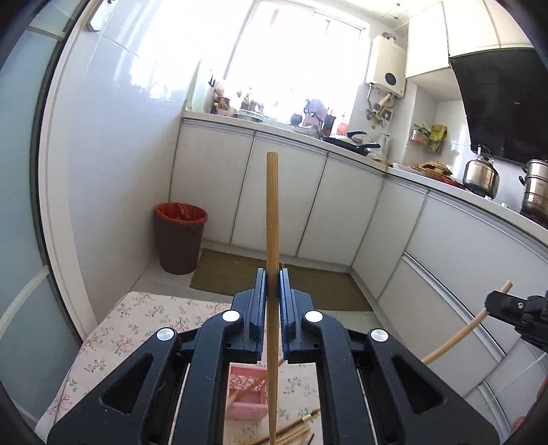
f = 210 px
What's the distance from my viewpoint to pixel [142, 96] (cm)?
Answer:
51.7 cm
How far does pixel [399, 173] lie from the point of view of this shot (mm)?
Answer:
999 mm
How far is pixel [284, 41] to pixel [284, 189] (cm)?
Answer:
144.3 cm
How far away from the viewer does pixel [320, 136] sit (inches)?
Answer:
56.2 in
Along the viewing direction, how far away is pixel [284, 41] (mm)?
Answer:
1354 mm
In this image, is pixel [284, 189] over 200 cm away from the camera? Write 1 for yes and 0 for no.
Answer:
0
